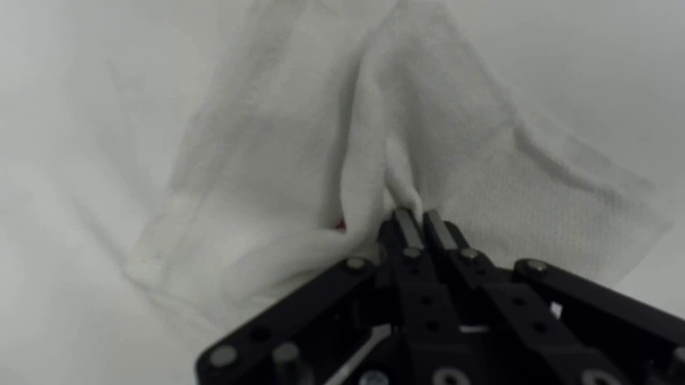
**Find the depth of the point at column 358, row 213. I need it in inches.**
6.7 inches

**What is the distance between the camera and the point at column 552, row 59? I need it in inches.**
6.3 inches

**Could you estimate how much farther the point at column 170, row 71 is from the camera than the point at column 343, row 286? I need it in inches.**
2.0 inches

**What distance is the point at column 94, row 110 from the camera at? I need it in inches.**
6.5 inches

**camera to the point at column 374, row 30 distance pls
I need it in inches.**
6.3 inches

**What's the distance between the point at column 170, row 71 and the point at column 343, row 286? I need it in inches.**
4.6 inches

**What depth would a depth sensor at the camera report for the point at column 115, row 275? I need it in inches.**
7.1 inches

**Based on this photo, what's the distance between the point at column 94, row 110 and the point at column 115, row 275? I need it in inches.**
2.9 inches

